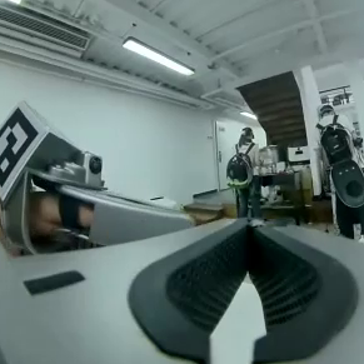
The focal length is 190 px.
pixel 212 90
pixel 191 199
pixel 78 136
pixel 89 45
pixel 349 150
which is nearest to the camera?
pixel 349 150

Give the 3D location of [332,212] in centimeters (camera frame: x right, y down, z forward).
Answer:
(206.8, 57.1, 221.8)

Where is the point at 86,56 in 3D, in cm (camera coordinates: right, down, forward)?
(-173.2, -190.5, 274.8)

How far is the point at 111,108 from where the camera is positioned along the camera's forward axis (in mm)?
3355

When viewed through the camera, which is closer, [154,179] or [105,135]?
[105,135]

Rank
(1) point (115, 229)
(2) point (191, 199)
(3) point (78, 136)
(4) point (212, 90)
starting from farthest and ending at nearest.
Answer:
1. (2) point (191, 199)
2. (4) point (212, 90)
3. (3) point (78, 136)
4. (1) point (115, 229)

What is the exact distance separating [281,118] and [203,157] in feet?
7.28

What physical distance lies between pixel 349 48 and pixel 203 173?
4219mm

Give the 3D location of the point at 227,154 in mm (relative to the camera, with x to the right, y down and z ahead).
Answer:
(1286, -775, 5419)

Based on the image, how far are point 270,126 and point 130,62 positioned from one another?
11.349ft

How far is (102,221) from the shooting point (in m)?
0.15

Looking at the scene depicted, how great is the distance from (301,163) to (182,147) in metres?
2.69

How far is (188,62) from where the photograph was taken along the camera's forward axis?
285.7cm

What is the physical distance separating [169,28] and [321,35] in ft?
6.73

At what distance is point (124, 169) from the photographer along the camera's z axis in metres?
3.64

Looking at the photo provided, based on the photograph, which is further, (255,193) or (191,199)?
(191,199)

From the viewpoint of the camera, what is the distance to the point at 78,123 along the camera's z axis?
304.3 centimetres

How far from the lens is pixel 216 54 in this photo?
2.53 m

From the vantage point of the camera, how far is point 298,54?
212.6cm

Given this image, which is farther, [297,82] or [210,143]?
[210,143]

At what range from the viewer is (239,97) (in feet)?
14.34

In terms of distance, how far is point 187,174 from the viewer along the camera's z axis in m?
4.60

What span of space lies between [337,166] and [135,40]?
2653 millimetres
